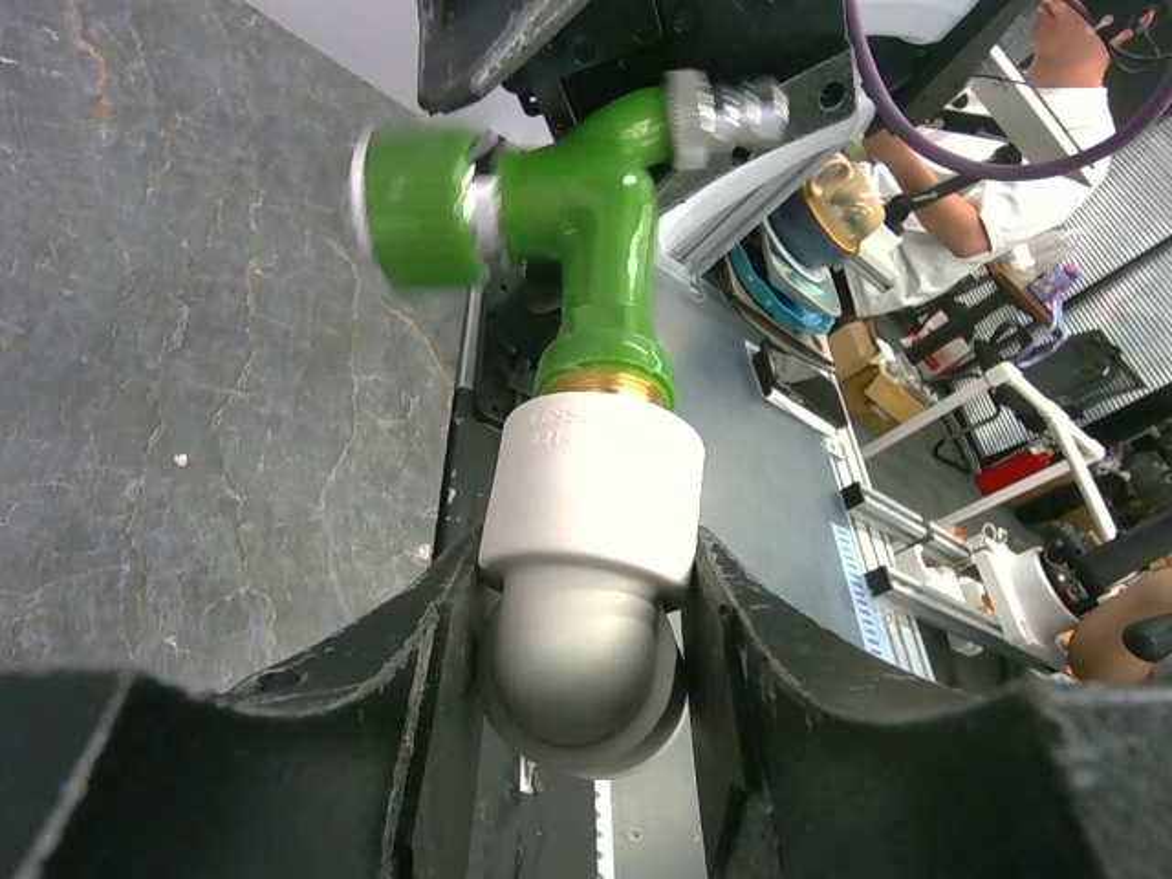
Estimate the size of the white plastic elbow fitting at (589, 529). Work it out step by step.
Real size ≈ 6.0 cm
Opposite edges: (571, 772), (600, 394)
Apparent size = √((600 − 571)² + (772 − 394)²) = 379 px
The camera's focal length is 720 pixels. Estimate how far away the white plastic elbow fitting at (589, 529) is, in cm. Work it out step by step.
Depth = focal length × real size / apparent size = 720 × 6.0 / 379 = 11.4 cm
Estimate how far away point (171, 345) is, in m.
0.41
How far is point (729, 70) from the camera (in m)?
0.21
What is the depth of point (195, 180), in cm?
48.1
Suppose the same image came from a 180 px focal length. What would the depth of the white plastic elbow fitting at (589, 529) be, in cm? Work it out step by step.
Depth = focal length × real size / apparent size = 180 × 6.0 / 379 = 2.8 cm
